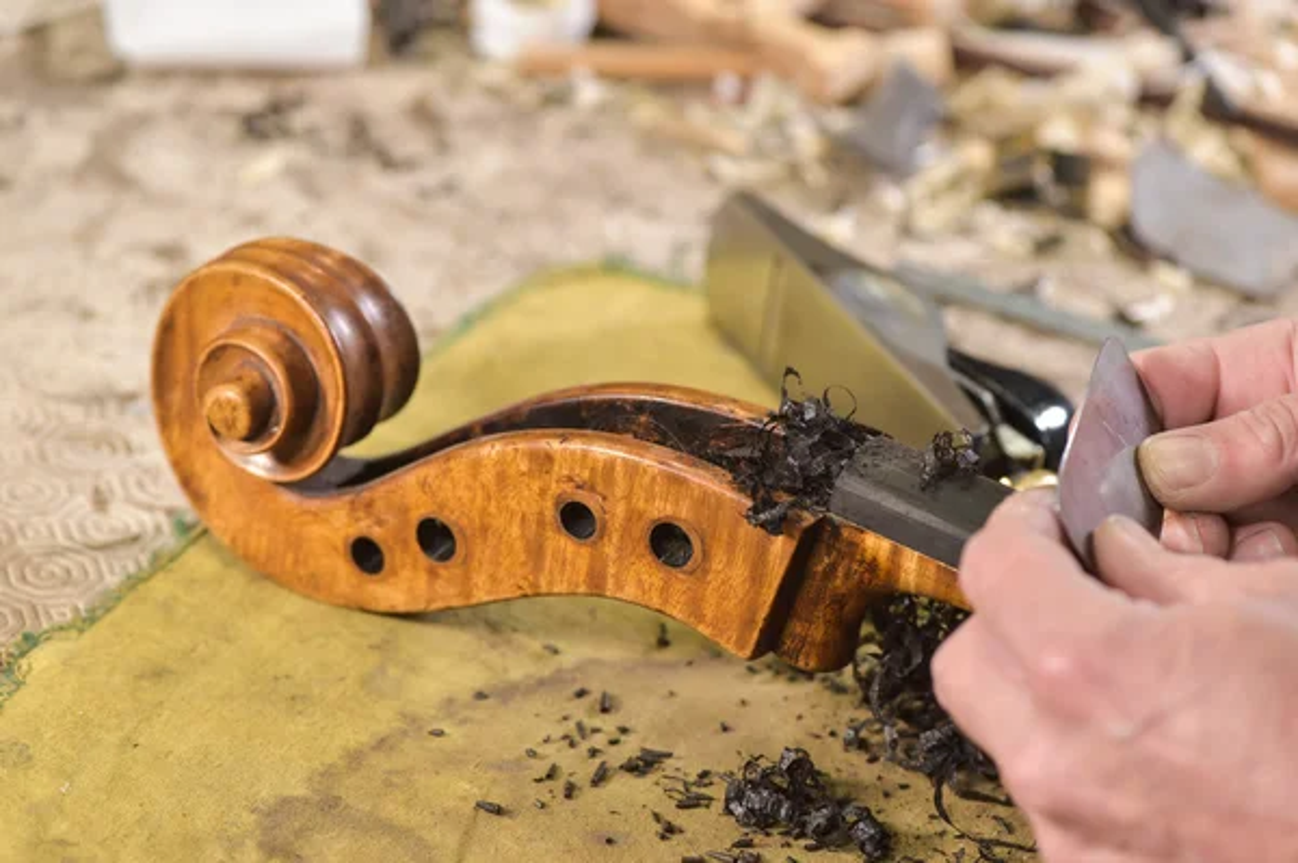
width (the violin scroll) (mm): 41
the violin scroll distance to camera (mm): 335
